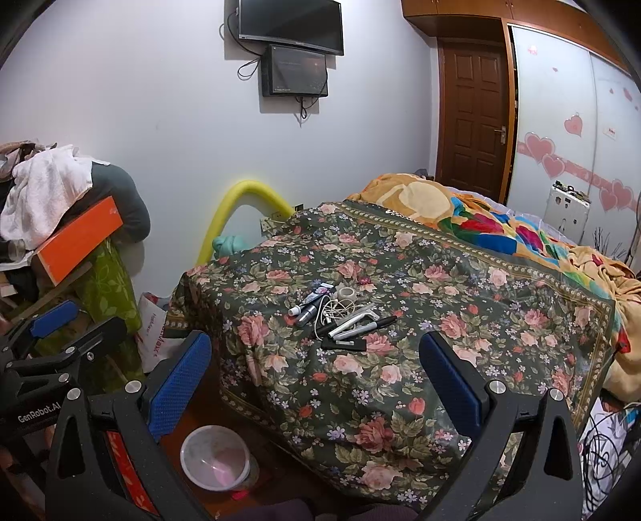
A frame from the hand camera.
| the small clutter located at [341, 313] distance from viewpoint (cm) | 45.8 |
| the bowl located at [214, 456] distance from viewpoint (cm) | 53.6 |
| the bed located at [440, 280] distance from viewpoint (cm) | 52.4 |
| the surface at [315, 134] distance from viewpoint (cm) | 135.4 |
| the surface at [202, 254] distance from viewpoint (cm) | 114.1 |
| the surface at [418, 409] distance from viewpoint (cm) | 27.8 |
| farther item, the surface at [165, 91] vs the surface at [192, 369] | surface at [165, 91] |
